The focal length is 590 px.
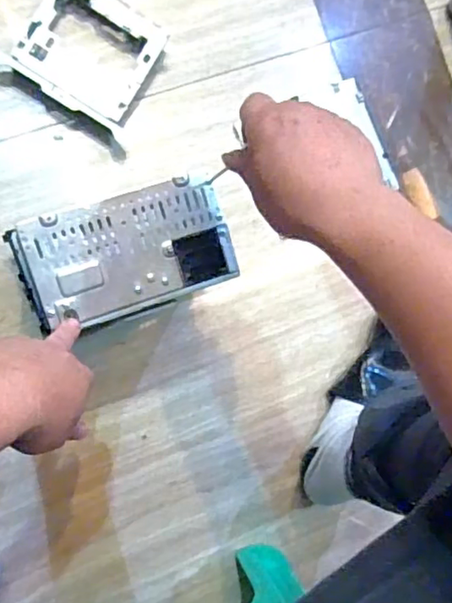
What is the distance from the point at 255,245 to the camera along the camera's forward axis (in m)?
0.726

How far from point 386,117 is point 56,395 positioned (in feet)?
2.065

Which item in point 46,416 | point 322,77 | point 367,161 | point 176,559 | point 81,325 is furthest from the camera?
point 322,77

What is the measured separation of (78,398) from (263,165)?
0.194 m

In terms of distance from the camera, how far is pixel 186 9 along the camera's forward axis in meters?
0.767

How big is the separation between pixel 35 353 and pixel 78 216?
0.563 ft

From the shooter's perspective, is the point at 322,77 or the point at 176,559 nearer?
the point at 176,559

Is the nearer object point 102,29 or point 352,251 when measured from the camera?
point 352,251

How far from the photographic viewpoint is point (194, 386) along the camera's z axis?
0.715m

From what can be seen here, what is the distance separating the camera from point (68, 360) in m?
0.400

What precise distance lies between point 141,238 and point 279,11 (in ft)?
1.457

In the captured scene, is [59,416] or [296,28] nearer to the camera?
[59,416]

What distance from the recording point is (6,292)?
0.679 m

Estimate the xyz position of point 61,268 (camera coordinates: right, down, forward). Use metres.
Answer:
(-0.142, -0.028, 0.502)

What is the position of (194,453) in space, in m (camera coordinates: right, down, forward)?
(-0.038, 0.186, 0.703)

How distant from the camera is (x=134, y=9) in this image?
2.367 feet

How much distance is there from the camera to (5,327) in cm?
66.9

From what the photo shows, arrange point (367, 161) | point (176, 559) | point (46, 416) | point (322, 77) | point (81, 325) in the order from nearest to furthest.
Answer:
point (46, 416) → point (367, 161) → point (81, 325) → point (176, 559) → point (322, 77)

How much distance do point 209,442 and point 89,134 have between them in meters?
0.403

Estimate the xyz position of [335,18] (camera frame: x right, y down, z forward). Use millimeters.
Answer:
(141, -367, 816)

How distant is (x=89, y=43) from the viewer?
72.9 cm

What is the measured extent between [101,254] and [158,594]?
0.419 metres

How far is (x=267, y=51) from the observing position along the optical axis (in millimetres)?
793
